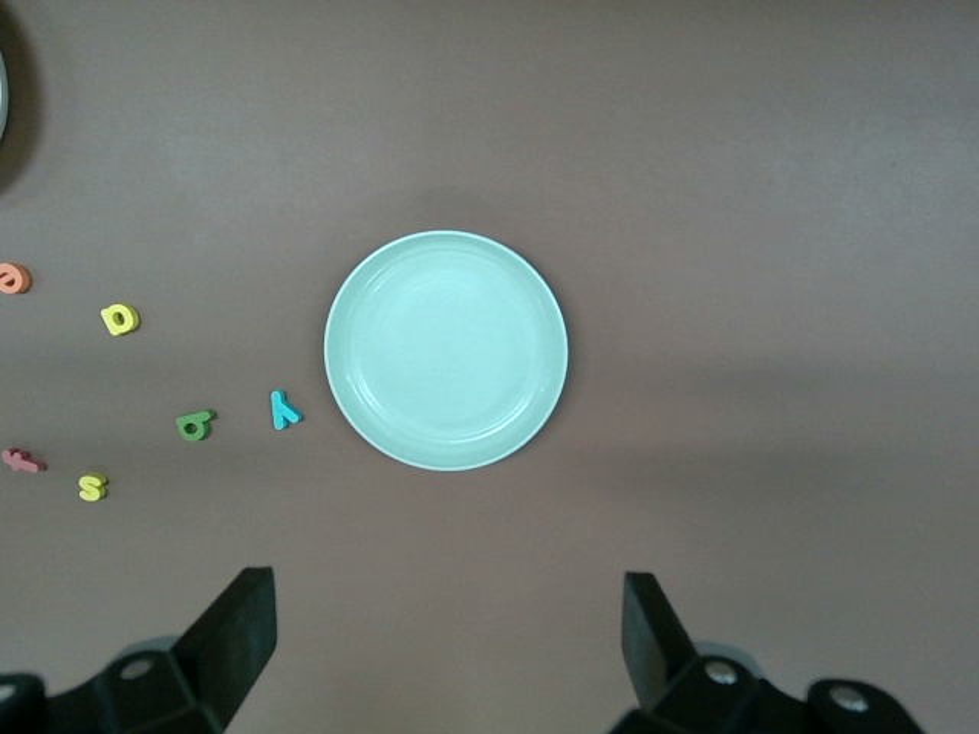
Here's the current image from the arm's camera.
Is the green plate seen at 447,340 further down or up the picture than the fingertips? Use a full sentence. In the picture, the green plate seen at 447,340 appears further up.
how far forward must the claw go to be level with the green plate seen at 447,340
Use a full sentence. Along where the gripper points, the separation between its tips and the green plate seen at 447,340 is 34.4 cm.
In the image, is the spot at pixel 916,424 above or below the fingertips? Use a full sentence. The spot at pixel 916,424 appears above the fingertips in the image.
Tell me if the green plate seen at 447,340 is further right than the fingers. nope
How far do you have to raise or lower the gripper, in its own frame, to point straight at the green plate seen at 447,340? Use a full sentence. For the arm to point straight at the green plate seen at 447,340, its up/down shift in the end effector's frame is 4.5 cm up.
